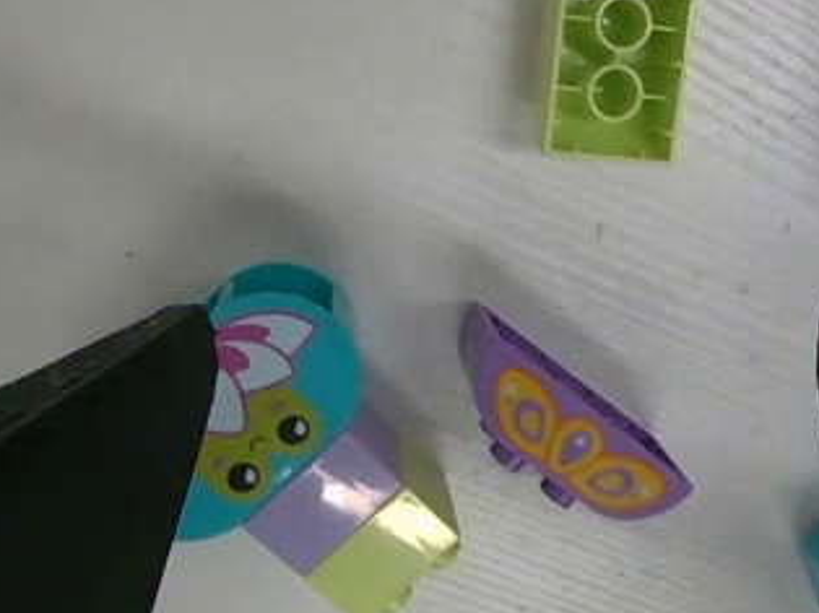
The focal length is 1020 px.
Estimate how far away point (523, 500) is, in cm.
26.9
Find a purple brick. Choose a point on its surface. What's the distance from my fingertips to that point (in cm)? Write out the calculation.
Where the fingertips would meet: pixel (508, 328), depth ≈ 14.9 cm
Purple brick: pixel (336, 494), depth ≈ 22.7 cm
Ahead = object depth - fingertip depth = 22.7 - 14.9 = 7.8 cm
Right of the fingertips ≈ -4.1 cm
Down from the fingertips ≈ 4.6 cm
Straight-line distance = √(ahead² + right² + down²) = √(7.8² + (-4.1)² + 4.6²) = 9.9 cm
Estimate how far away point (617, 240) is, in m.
0.26
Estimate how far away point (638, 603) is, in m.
0.28
